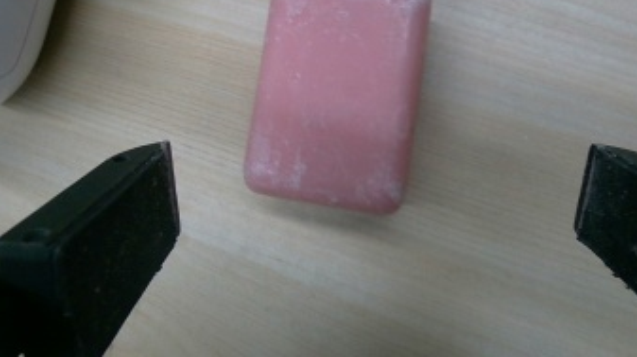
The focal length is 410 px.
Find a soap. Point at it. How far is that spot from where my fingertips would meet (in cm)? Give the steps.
Where the fingertips would meet: at (370, 154), depth ≈ 11.2 cm
Soap: at (339, 89), depth ≈ 13.0 cm
Ahead = object depth - fingertip depth = 13.0 - 11.2 = 1.8 cm
Right of the fingertips ≈ -0.8 cm
Down from the fingertips ≈ -1.9 cm
Distance = sqrt(ahead^2 + right^2 + down^2) = sqrt(1.8^2 + (-0.8)^2 + (-1.9)^2) = 2.7 cm
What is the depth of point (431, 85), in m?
0.155
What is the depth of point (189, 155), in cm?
17.1
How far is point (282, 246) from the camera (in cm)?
16.2
